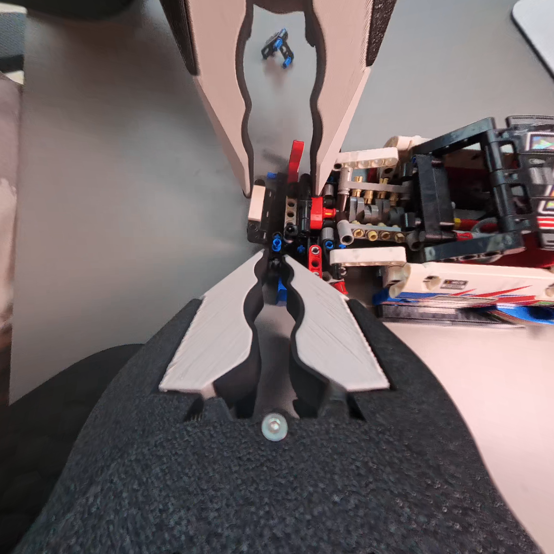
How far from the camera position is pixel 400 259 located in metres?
0.123

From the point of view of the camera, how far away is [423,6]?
0.822ft

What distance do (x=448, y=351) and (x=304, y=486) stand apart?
0.154 metres

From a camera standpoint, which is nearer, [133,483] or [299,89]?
[133,483]

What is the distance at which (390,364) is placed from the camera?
70 millimetres

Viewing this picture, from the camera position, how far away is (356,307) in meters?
0.092

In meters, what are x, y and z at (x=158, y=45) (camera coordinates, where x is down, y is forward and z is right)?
(-0.223, 0.224, -0.114)

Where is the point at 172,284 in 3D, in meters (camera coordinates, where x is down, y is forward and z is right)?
(0.005, 0.160, -0.072)

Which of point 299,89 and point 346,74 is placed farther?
point 299,89

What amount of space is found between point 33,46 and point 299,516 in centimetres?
39.0

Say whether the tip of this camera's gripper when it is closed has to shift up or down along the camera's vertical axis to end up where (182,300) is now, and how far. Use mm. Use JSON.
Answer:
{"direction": "down", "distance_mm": 30}

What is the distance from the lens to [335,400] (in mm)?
60

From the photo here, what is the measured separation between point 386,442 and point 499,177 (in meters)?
0.131

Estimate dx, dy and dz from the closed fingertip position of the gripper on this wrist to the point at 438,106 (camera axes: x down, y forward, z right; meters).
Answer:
(-0.141, 0.059, 0.147)

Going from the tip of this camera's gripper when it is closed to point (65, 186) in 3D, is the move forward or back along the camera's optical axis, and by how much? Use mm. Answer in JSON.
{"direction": "forward", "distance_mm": 26}

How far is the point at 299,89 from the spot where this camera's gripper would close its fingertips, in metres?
0.170

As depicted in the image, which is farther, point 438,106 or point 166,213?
point 438,106

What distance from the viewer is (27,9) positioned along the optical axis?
0.762 feet

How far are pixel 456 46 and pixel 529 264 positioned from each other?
0.847 feet

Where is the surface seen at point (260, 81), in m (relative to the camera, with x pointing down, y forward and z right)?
(-0.180, 0.215, -0.016)

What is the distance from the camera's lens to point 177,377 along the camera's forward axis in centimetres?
6.6

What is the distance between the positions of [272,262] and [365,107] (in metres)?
0.176

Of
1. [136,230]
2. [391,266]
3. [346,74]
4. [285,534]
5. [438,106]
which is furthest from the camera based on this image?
[438,106]

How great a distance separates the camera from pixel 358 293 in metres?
0.162

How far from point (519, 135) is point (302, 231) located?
0.115 meters

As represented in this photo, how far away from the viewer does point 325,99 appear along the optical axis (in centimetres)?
11.1

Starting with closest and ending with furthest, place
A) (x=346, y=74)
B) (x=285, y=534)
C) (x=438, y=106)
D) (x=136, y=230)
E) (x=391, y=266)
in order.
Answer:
(x=285, y=534), (x=346, y=74), (x=391, y=266), (x=136, y=230), (x=438, y=106)
